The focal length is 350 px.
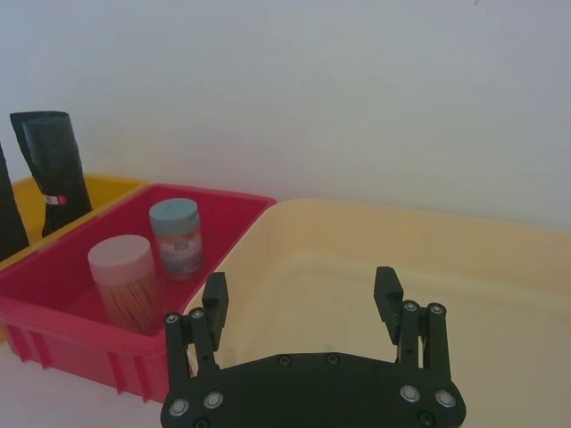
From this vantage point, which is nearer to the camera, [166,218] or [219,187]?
[166,218]

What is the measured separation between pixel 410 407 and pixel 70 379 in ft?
0.925

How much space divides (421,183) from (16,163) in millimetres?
642

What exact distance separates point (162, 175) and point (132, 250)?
0.233 m

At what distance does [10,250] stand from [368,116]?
15.21 inches

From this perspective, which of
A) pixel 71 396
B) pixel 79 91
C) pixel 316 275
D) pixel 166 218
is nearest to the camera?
pixel 71 396

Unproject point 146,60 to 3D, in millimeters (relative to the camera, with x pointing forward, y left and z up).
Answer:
(431, 174, 191)

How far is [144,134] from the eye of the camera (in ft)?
1.576

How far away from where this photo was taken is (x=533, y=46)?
12.72 inches

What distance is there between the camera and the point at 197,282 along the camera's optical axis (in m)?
0.384

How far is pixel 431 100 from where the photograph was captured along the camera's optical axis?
364 millimetres

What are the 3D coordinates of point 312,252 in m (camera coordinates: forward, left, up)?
(0.424, -0.031, -0.047)

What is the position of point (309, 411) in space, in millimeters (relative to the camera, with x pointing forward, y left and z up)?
(100, -6, -57)

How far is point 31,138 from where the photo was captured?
0.357 metres

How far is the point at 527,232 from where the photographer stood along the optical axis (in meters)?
0.349

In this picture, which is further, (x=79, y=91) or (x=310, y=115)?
(x=79, y=91)

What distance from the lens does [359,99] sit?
37.9cm

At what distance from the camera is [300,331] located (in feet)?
1.080

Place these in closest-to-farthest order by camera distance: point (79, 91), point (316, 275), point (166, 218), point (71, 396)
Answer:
point (71, 396) → point (166, 218) → point (316, 275) → point (79, 91)

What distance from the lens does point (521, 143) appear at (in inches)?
14.16

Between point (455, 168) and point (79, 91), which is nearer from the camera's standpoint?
point (455, 168)

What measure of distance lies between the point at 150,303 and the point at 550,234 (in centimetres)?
38.9

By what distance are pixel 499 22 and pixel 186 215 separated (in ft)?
1.145
